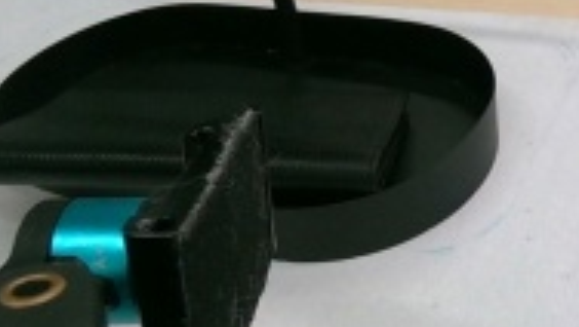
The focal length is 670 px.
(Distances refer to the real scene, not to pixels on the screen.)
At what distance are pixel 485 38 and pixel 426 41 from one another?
5.7cm

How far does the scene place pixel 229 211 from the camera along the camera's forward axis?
0.309 feet

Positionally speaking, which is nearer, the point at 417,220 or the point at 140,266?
the point at 140,266

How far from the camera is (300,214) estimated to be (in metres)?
0.256

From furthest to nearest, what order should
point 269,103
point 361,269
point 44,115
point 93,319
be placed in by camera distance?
point 269,103
point 44,115
point 361,269
point 93,319

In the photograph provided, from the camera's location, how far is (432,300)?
0.783 feet

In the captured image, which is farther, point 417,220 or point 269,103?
point 269,103

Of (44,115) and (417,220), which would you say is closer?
(417,220)

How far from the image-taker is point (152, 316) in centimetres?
7.8

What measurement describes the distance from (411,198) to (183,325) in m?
0.188

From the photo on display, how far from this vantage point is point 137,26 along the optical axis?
0.461 metres

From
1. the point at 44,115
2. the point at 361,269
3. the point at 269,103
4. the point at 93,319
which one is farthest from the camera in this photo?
the point at 269,103

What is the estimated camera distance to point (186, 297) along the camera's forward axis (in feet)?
0.255

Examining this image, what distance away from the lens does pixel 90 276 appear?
7.9 centimetres

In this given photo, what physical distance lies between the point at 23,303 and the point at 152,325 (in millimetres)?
13

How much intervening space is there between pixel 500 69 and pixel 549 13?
3.99 inches

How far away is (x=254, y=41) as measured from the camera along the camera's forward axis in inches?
17.01

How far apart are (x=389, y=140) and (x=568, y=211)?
7.8 cm

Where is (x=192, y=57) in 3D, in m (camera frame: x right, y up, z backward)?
(-0.061, 0.068, -0.453)

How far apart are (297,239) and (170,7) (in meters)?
0.239

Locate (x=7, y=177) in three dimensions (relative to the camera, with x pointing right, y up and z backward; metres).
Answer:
(-0.115, -0.006, -0.299)

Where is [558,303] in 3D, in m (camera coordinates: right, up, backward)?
(0.094, -0.049, -0.222)

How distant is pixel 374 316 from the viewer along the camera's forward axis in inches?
9.45
